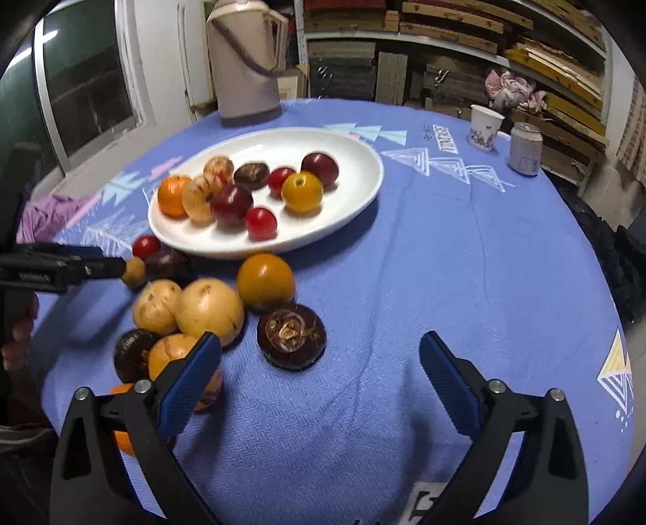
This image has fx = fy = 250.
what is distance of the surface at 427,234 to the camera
21.6 centimetres.
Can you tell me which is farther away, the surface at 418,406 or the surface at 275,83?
The surface at 275,83.
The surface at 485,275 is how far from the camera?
17.9 centimetres.
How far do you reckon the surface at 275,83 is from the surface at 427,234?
51.7 centimetres.
